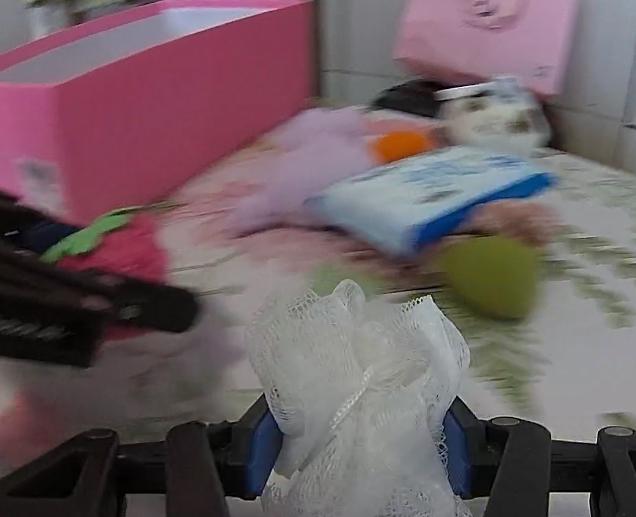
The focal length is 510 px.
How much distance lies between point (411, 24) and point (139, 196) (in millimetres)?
751

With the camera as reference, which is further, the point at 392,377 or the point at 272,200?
the point at 272,200

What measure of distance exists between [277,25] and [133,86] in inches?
6.49

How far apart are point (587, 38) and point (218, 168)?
84.2 centimetres

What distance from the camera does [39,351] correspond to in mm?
119

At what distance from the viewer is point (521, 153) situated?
336 mm

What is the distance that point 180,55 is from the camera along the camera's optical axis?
324 mm

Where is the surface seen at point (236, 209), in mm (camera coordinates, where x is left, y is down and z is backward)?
(49, -30, -309)

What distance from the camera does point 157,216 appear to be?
337mm

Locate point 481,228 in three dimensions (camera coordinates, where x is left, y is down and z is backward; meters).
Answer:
(-0.081, -0.015, -0.246)

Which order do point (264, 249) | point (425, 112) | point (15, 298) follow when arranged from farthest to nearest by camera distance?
point (425, 112)
point (264, 249)
point (15, 298)

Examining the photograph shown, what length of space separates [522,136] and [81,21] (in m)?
1.075

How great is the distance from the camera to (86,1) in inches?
37.13

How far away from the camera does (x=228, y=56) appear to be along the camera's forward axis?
37.0 cm

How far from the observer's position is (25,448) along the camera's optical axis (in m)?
0.186

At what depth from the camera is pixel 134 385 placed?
21.7cm

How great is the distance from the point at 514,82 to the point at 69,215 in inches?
12.34

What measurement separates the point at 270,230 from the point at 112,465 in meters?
0.247

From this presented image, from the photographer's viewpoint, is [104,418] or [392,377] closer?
[392,377]

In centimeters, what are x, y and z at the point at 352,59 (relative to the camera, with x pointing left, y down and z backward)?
(-7.3, -46.0, -112.4)

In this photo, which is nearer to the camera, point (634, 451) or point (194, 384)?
point (634, 451)

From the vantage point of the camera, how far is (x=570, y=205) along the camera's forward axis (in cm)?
33.9

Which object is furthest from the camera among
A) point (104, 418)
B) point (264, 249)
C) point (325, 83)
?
point (325, 83)
